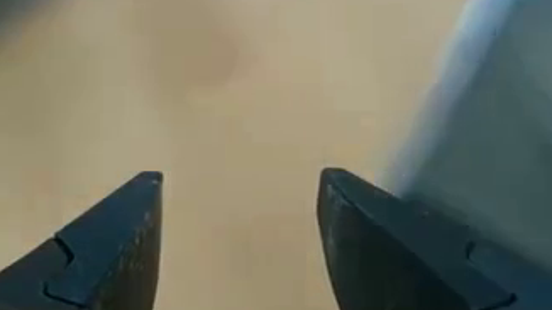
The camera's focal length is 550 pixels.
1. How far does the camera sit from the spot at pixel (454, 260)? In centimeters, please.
7.4
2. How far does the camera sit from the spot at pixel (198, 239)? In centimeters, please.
21.4
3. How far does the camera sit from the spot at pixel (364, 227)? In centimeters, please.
8.7
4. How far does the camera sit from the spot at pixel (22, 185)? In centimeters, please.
21.2
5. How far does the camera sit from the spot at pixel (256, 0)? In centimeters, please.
23.4
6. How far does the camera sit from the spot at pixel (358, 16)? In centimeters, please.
23.6
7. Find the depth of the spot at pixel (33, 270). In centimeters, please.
6.4
